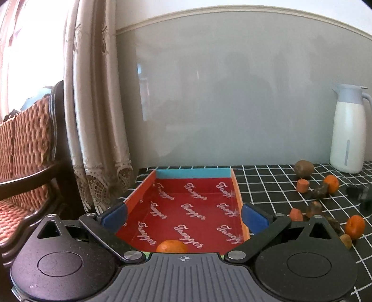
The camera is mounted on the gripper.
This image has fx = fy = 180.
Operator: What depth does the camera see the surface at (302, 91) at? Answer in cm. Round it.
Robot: 46 cm
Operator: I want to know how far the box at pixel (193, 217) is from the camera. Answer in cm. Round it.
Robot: 29 cm
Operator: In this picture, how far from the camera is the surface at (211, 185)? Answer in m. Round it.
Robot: 0.37 m
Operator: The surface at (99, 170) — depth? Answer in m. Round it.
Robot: 0.53 m
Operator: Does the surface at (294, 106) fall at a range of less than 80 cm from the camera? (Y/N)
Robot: Y
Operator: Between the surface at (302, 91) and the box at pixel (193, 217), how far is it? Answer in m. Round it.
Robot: 0.50 m
